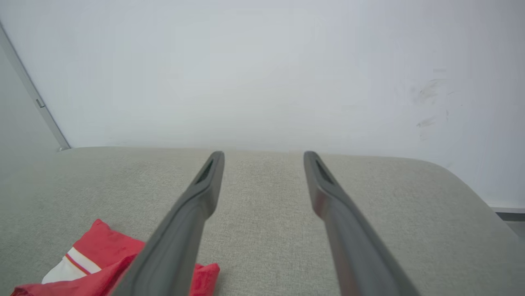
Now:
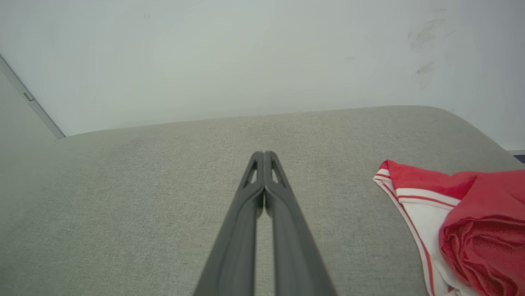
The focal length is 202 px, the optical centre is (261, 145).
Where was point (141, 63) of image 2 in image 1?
[155, 87]
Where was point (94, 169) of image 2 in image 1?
[93, 192]
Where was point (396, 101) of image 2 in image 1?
[396, 150]
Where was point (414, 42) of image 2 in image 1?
[416, 97]
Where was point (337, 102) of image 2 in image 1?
[338, 144]
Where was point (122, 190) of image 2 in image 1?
[118, 221]
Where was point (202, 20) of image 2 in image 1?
[218, 56]
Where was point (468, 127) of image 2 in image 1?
[464, 190]
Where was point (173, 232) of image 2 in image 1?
hidden
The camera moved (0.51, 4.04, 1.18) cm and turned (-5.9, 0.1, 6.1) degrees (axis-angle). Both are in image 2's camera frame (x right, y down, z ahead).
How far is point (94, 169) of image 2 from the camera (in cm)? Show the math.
Same point in image 1: (93, 192)
Lens distortion: small
With the camera's turn undone = (93, 192) rotated by (5.9, -0.1, -6.1) degrees = (101, 188)
Disparity in y = 188 - 169 = 19 px
Pixels from centre = 188 - 145 = 43 px
Depth = (focal length × move down - pixels from centre × move ahead) / disparity = (202 × 4.04 - 43 × 1.18) / 19 = (816.08 - 50.74) / 19 = 765.34 / 19 = 40.3 cm
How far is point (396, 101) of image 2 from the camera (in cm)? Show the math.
Same point in image 1: (396, 150)
Lens distortion: small
With the camera's turn undone = (396, 150) rotated by (5.9, -0.1, -6.1) degrees = (395, 115)
Disparity in y = 115 - 101 = 14 px
Pixels from centre = 115 - 145 = -30 px
Depth = (focal length × move down - pixels from centre × move ahead) / disparity = (202 × 4.04 - (-30) × 1.18) / 14 = (816.08 - (-35.4)) / 14 = 851.48 / 14 = 60.8 cm
